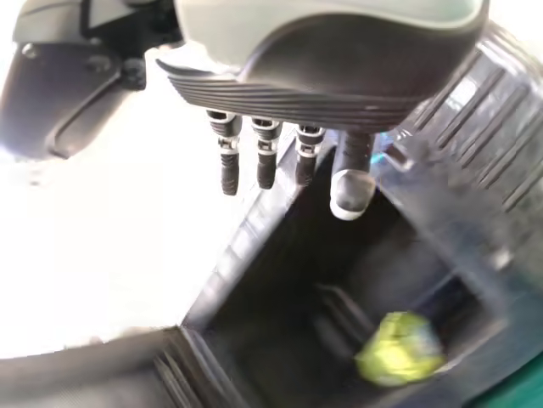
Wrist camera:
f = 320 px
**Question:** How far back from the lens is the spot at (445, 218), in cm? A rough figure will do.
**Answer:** About 18 cm

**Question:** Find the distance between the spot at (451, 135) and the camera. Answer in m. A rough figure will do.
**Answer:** About 0.17 m

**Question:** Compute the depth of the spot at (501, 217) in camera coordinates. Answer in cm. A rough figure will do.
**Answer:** About 16 cm

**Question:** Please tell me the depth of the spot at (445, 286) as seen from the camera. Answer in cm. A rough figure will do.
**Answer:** About 43 cm

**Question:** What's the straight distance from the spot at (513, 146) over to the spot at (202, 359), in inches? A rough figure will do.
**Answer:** About 15 in

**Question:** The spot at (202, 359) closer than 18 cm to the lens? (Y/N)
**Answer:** N

